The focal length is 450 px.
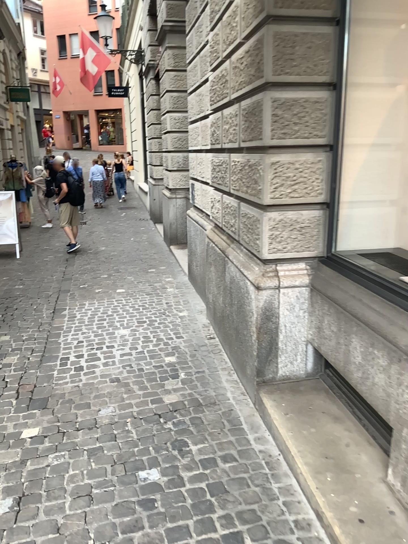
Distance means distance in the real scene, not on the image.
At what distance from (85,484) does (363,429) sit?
4.46 ft

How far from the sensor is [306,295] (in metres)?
2.64

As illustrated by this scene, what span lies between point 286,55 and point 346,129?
0.54 meters

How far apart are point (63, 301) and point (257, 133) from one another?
3.04 m

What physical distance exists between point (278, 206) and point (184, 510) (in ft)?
5.31

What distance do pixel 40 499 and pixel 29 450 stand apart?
0.43 meters

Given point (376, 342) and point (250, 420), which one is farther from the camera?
point (250, 420)

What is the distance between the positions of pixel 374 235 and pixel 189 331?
1.90 metres

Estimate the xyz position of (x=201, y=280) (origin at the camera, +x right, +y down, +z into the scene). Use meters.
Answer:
(-0.01, 0.14, 4.52)

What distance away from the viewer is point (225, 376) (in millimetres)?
3234

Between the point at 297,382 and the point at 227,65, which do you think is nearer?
the point at 297,382

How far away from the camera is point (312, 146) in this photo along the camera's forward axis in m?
2.45

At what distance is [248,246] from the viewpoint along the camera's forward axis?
9.64 ft

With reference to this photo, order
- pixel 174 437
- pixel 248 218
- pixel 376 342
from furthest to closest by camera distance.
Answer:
pixel 248 218
pixel 174 437
pixel 376 342

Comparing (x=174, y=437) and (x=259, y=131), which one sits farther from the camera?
(x=259, y=131)

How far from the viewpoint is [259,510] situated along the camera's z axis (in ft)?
6.35

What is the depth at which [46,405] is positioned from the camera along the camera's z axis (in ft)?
9.55

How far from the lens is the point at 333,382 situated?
2590 mm

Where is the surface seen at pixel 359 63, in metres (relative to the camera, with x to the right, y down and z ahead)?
(0.86, -1.12, 2.50)

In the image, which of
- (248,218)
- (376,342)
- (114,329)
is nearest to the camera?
(376,342)

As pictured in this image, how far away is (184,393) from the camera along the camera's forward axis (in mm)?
3012

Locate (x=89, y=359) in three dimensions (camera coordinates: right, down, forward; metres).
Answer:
(-0.90, 0.74, 3.58)

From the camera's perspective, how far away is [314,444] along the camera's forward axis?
2172 mm
